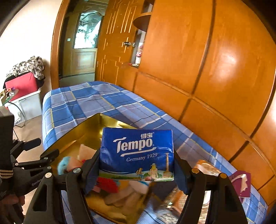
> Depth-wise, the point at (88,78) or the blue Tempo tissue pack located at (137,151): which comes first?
The blue Tempo tissue pack located at (137,151)
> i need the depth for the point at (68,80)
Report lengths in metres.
2.533 metres
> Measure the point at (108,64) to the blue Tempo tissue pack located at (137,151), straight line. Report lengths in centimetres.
172.2 centimetres
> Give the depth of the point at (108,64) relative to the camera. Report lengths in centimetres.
148.1 centimetres
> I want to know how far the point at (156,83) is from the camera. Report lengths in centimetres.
59.2 centimetres
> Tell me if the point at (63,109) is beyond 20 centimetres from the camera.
Yes
